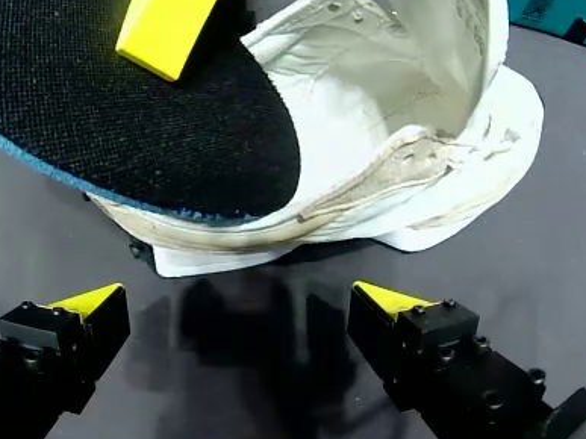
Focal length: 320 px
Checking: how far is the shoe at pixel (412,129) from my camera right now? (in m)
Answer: Approx. 0.087 m.
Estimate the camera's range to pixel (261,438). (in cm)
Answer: Approx. 16.3 cm.
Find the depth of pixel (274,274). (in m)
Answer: Approx. 0.188 m.
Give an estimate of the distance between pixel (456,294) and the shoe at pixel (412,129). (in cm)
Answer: Approx. 14.9 cm.
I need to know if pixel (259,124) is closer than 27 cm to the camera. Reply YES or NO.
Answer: YES.
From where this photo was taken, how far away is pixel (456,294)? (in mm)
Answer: Approx. 191 mm.
